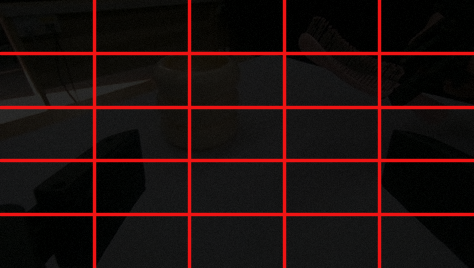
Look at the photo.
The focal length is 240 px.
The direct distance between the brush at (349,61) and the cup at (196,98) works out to 16.5 cm.
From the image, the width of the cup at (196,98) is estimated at 9.7 cm.
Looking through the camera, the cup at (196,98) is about 26.0 cm away.
